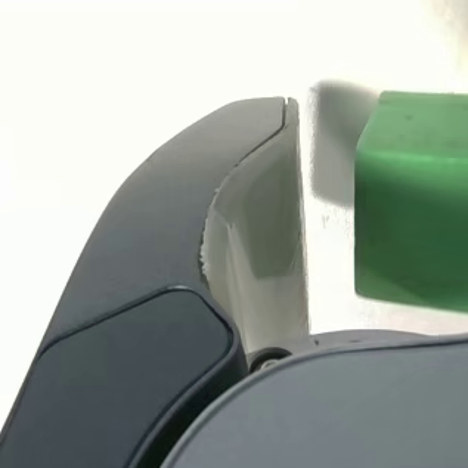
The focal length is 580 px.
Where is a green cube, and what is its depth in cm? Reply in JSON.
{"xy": [455, 171], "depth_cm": 11.7}
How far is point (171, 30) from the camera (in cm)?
16.8
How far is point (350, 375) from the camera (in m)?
0.058
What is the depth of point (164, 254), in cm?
7.8
